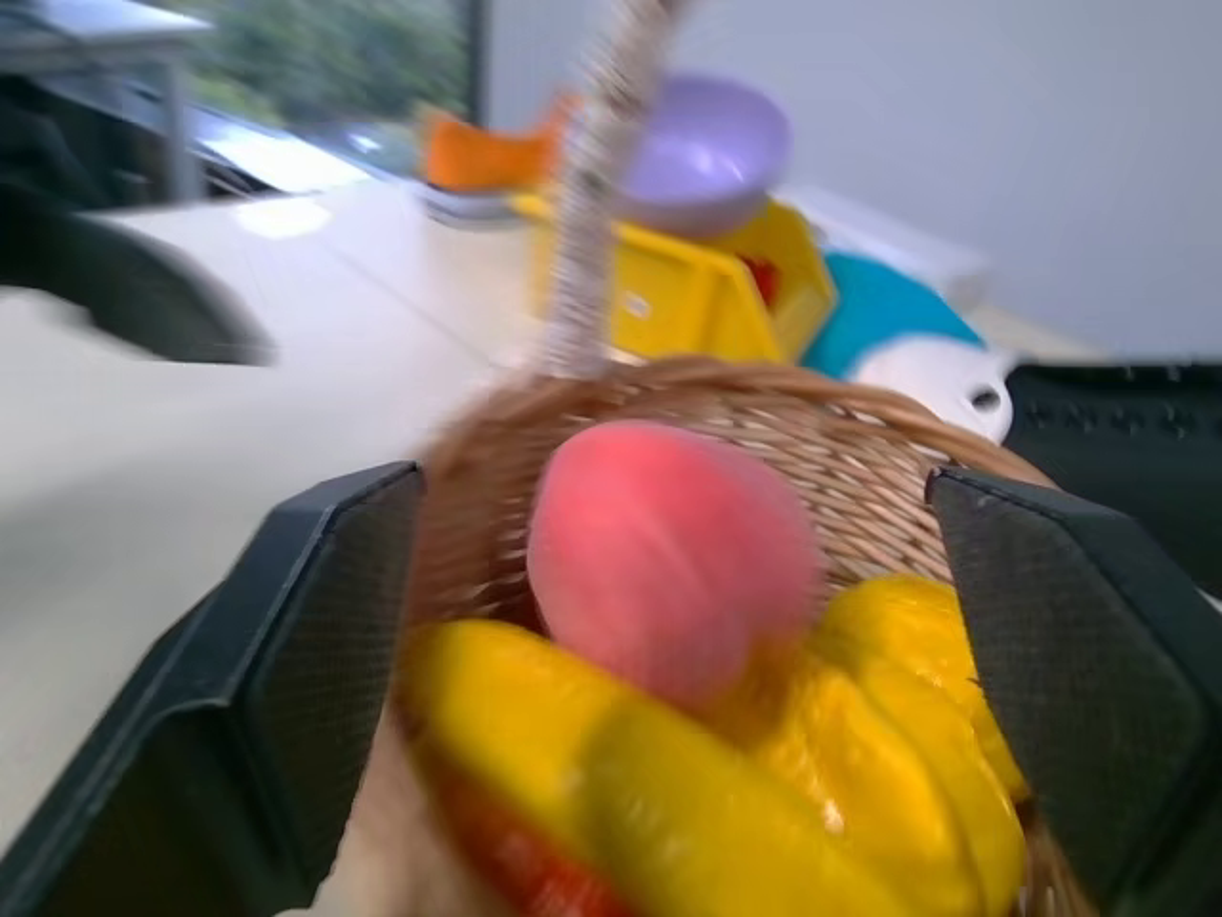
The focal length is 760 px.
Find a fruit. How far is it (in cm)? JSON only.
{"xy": [673, 553], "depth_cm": 16.7}
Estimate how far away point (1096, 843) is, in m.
0.067
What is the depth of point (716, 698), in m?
0.179
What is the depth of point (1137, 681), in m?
0.062
